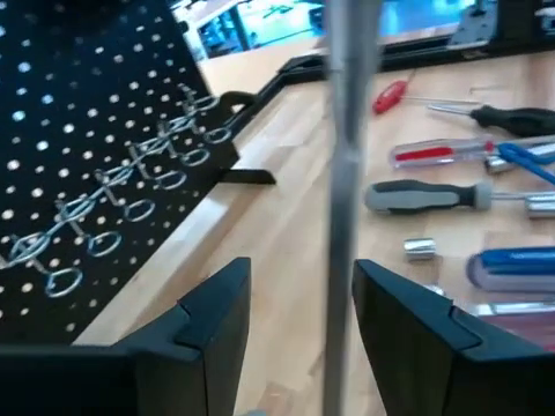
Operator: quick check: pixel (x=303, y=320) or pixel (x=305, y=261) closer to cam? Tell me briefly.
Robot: Pixel (x=303, y=320) sits closer.
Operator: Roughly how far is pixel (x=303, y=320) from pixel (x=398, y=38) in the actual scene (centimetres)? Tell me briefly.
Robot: They're about 60.0 centimeters apart.
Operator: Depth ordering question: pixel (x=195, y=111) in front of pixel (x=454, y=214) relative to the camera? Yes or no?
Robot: no
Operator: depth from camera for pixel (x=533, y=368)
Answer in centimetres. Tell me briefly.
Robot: It's about 4.3 centimeters away.
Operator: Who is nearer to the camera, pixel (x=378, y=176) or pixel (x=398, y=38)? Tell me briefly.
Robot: Pixel (x=378, y=176) is closer.
